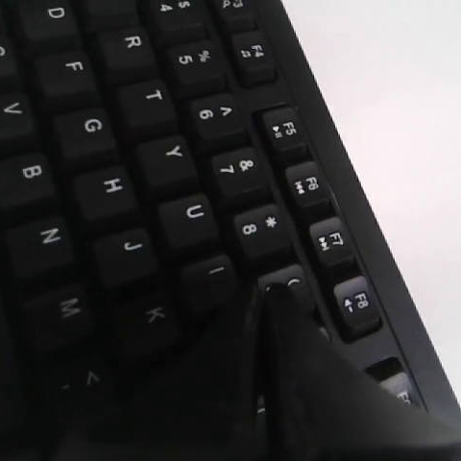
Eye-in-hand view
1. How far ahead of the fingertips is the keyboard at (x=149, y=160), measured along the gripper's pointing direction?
3.3 cm
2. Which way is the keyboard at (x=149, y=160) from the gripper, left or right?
left
